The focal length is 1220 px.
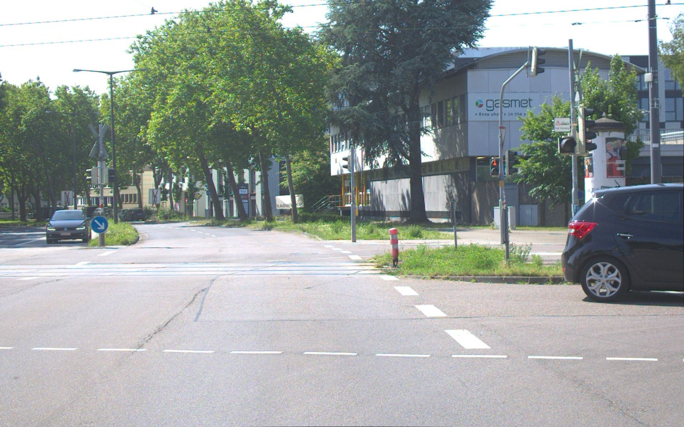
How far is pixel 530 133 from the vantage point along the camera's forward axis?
219 ft

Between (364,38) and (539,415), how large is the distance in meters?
58.2

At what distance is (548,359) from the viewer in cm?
1116

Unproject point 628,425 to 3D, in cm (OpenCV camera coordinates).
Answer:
(190, 141, 803)

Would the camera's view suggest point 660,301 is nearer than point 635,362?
No

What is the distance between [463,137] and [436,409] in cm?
6141

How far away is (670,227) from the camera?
16.1 m

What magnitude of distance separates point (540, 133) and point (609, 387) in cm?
4764

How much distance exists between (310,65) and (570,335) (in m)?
49.5

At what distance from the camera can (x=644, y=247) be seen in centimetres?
1625

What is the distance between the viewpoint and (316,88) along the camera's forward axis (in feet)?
214

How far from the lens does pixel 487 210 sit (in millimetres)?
67242

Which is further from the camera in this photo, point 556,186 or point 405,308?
point 556,186

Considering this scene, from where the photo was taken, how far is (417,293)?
1836 cm

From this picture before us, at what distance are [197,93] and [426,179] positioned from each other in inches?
583

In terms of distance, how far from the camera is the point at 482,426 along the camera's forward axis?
316 inches

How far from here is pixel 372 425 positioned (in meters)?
8.02

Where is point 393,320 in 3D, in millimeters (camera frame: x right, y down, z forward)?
(663, 1351, 14939)

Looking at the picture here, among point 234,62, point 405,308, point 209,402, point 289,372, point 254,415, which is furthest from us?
point 234,62

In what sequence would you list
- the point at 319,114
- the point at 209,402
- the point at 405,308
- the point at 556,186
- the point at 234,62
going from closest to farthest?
the point at 209,402
the point at 405,308
the point at 556,186
the point at 234,62
the point at 319,114

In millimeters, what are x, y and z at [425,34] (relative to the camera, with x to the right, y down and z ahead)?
(4581, -9257, 65053)

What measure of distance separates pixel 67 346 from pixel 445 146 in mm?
61705

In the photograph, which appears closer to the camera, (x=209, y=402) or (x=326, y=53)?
(x=209, y=402)
